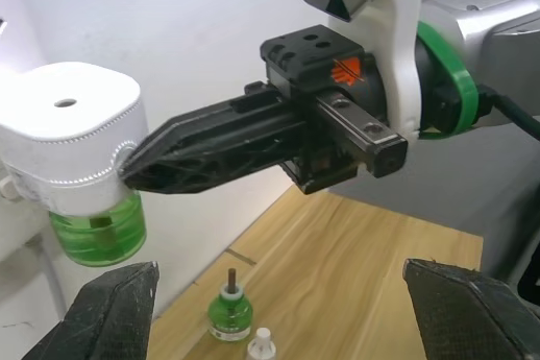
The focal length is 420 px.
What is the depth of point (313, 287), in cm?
47.5
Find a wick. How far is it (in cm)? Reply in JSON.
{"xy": [232, 278], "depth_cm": 37.7}
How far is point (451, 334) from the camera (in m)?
0.08
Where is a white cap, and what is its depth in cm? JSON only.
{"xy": [260, 352], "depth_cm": 37.0}
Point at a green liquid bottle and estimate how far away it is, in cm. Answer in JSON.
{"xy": [97, 224], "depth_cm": 17.7}
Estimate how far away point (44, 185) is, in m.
0.15
